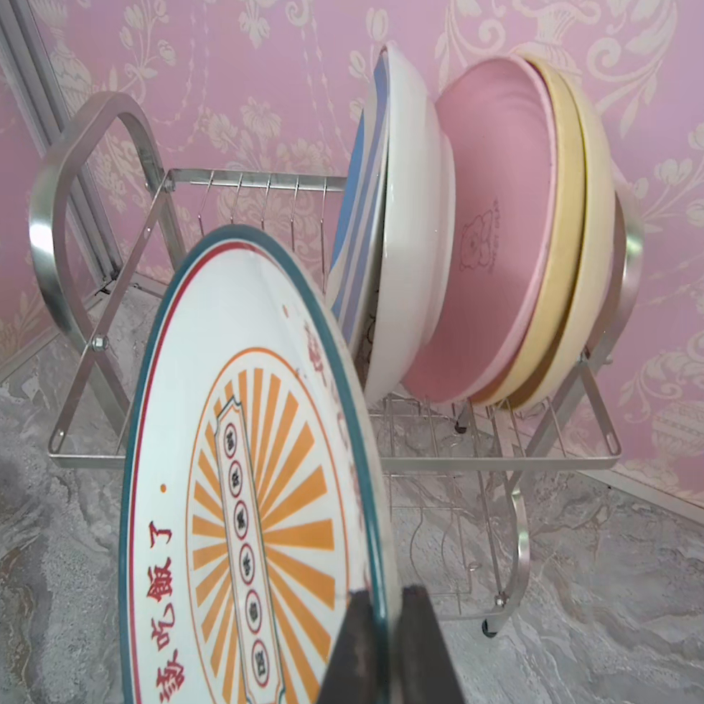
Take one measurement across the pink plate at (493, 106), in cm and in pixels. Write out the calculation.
True size ≈ 17.6 cm
Edges: (467, 395), (506, 58)
Apparent size = √((506 - 467)² + (395 - 58)²) = 339 px
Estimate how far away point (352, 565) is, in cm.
10.3
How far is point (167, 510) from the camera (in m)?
0.19
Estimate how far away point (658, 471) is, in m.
0.62
